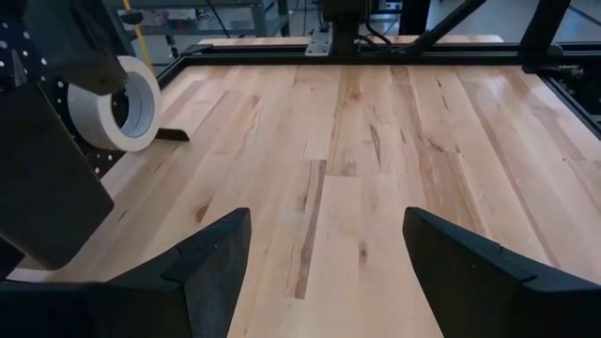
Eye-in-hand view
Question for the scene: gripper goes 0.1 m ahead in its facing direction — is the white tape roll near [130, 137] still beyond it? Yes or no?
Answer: Yes
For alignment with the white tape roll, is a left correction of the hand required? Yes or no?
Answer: Yes
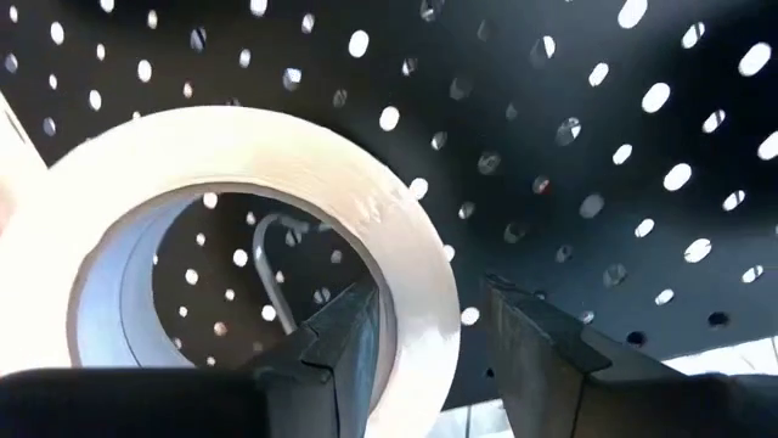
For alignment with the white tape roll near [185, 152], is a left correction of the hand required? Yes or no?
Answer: Yes
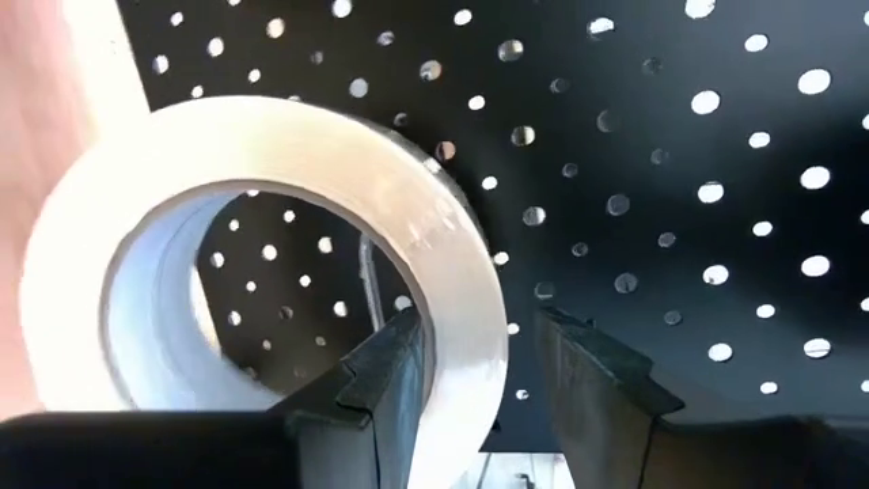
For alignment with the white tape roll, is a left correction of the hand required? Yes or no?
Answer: Yes
